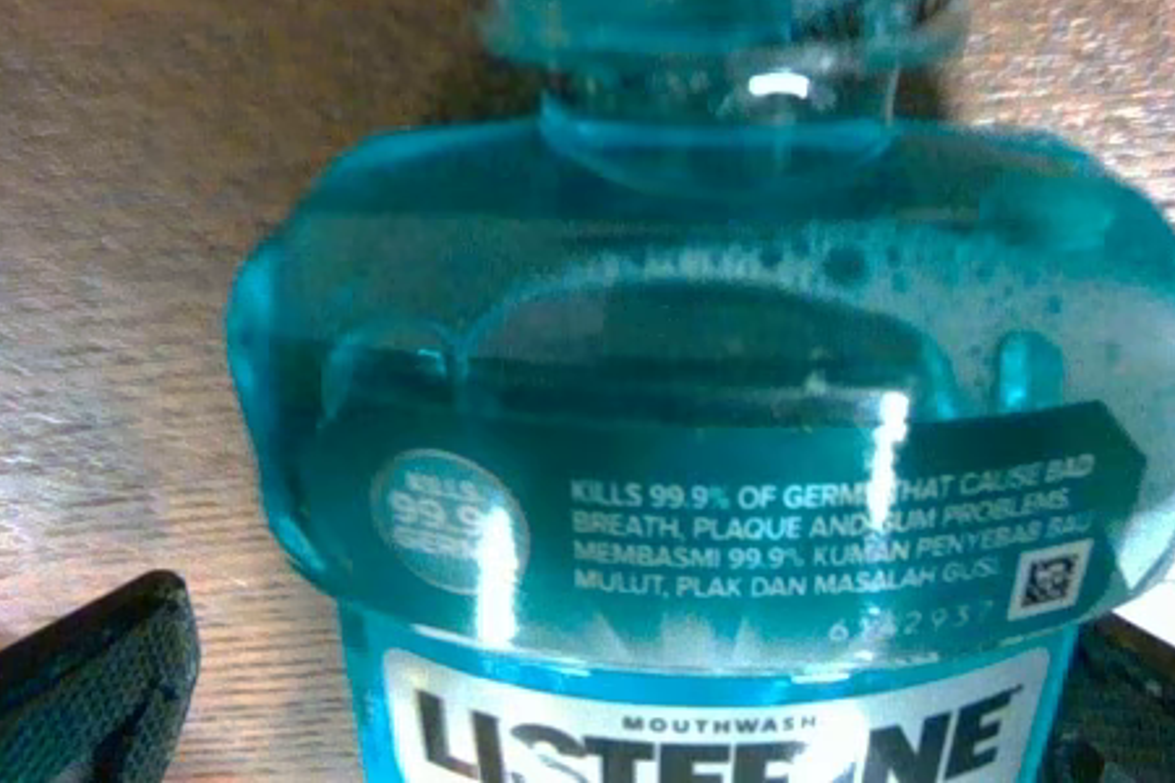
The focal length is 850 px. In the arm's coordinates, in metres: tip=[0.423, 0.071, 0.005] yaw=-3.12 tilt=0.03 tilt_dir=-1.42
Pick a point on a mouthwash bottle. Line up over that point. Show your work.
Mouthwash bottle: at (727, 356)
Going straight down, the gripper lands at: (595, 550)
Gap right in the image ≈ 0.008 m
Gap up in the image ≈ 0.046 m
Image right, in the arm's axes = (cos(yaw), sin(yaw)) = (cos(-3.12), sin(-3.12)) = (-1.000, -0.022)
Image up, in the arm's axes = (-sin(yaw), cos(yaw)) = (0.022, -1.000)
Move = gap right · image right + gap up · image up = 0.008 · (-1.000, -0.022) + 0.046 · (0.022, -1.000) = (-0.007, -0.046) m
New position = tip + move = (0.423, 0.071) + (-0.007, -0.046) = (0.416, 0.025) m
Distance to move = √((-0.007)² + (-0.046)²) = 0.047 m
Already lined up (within 0.02 m)? 0.047 ≥ 0.02, so no
